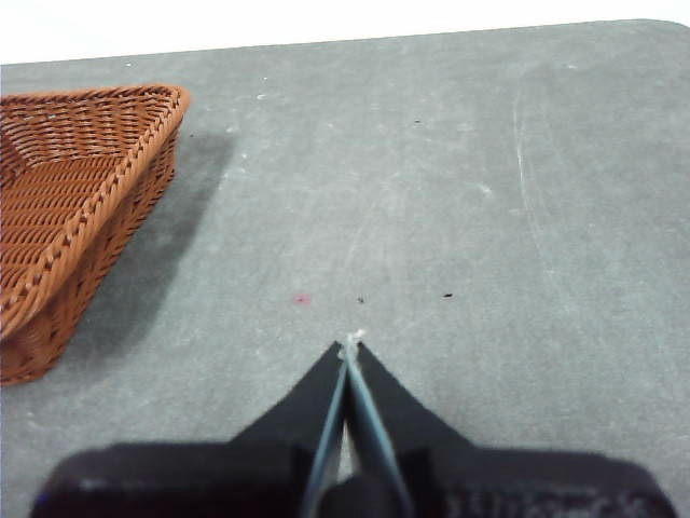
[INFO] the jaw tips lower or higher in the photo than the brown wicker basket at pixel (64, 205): lower
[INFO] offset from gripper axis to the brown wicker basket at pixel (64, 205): 0.225 meters to the left, 0.028 meters down
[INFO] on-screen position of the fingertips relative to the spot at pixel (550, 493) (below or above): above
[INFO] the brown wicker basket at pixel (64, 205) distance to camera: 0.382 meters
